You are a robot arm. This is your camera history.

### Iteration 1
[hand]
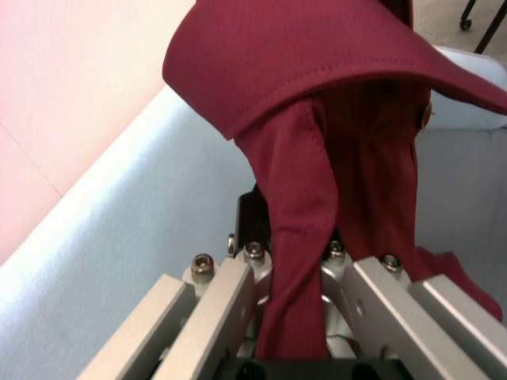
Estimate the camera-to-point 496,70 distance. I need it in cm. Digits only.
54.0
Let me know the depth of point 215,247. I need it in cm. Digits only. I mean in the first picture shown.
61.2
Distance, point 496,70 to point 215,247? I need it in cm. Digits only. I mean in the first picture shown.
67.5

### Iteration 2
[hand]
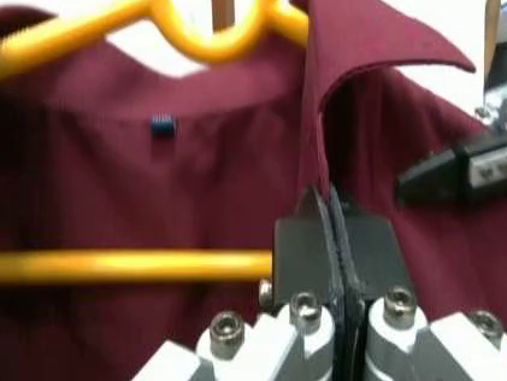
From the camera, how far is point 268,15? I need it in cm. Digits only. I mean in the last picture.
18.8

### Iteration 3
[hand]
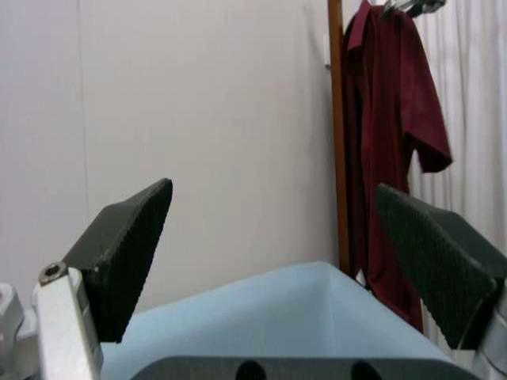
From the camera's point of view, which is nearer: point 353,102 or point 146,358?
point 146,358
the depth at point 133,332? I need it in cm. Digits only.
48.5
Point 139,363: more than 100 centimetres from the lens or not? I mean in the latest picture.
No.
